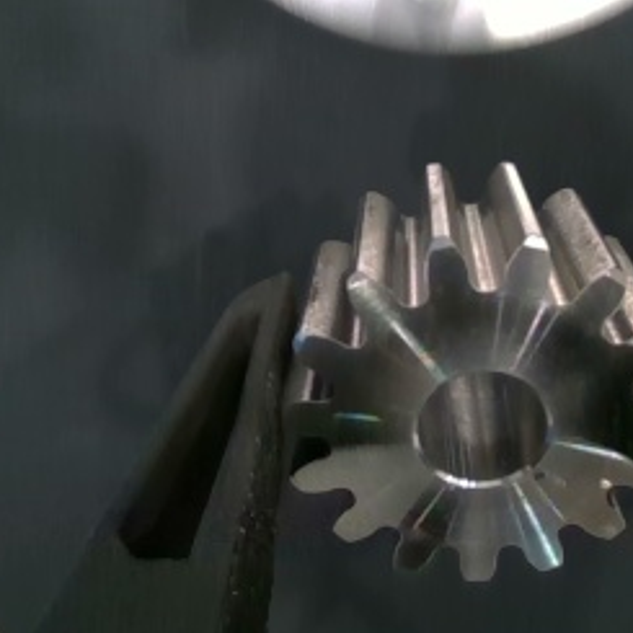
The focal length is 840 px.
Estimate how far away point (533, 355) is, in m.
0.10
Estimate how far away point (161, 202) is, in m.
0.18
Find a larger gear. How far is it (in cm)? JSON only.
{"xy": [484, 337], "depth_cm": 9.8}
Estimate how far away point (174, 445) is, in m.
0.09
